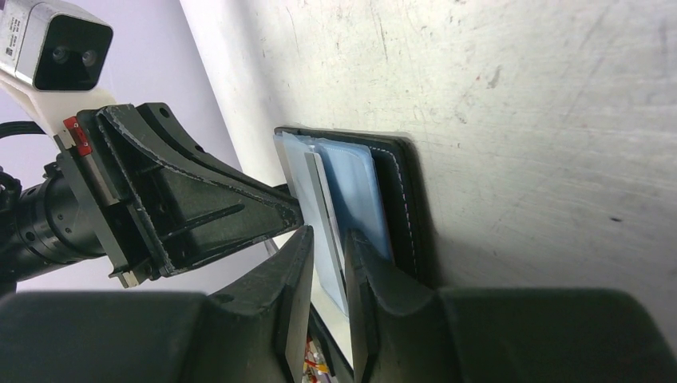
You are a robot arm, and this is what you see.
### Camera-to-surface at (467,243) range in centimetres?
about 8.6 cm

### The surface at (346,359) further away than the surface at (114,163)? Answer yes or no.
yes

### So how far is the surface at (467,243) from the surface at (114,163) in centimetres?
about 18.4 cm

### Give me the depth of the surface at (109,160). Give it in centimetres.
about 18.3 cm

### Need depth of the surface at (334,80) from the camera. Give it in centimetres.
about 12.4 cm

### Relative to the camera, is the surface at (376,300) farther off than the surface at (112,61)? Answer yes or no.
no

